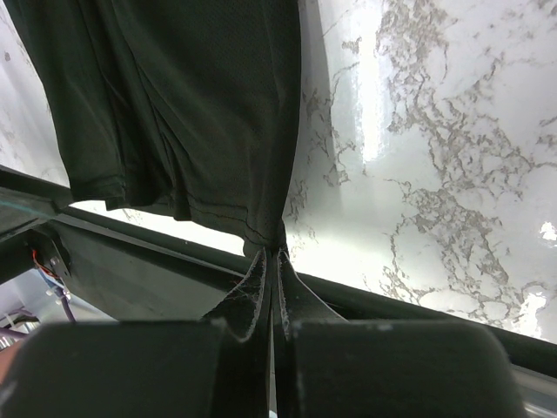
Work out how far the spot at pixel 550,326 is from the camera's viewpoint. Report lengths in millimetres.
127 millimetres or so.
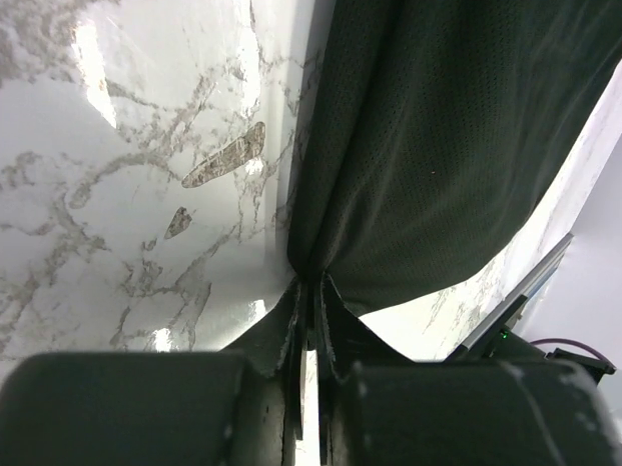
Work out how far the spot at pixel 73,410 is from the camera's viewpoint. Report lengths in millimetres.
31 millimetres or so.
